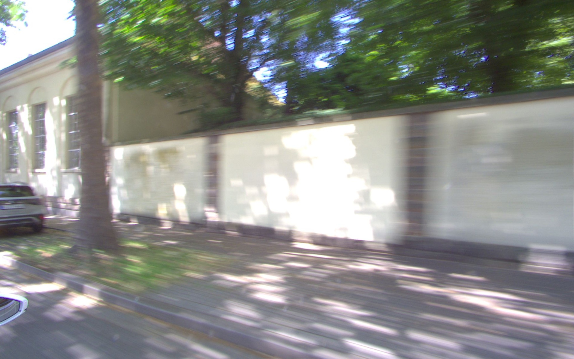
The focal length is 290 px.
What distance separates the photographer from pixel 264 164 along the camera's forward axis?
7478 millimetres

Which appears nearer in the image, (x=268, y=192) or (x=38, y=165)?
(x=268, y=192)

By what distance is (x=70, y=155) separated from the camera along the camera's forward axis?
1391 cm

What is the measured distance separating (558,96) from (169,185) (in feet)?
31.5

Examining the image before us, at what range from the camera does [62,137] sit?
1382 centimetres

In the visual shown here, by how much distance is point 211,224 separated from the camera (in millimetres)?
8442

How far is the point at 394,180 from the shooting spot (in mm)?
5765

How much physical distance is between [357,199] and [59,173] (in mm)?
14527

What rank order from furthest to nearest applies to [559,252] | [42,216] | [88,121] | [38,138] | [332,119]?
[38,138]
[42,216]
[332,119]
[88,121]
[559,252]

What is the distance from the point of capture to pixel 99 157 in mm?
5555

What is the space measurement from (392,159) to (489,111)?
1.72m

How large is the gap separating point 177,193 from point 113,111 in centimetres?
555

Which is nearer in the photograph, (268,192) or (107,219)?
(107,219)

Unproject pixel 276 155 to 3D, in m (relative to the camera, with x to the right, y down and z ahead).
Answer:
(-0.26, -0.69, 7.26)

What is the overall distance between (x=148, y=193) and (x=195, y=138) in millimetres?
2939

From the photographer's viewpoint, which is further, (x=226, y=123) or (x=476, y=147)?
(x=226, y=123)

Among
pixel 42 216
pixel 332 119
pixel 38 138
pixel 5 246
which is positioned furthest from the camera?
pixel 38 138

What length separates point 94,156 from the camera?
550 cm

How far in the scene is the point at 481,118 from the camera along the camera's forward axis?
4997 mm

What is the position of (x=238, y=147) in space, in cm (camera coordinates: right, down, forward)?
(-132, -99, 796)

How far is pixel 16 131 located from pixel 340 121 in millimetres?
20505

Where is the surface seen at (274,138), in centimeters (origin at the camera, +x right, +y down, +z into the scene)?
(-31, -110, 728)

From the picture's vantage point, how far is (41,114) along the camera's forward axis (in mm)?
15720
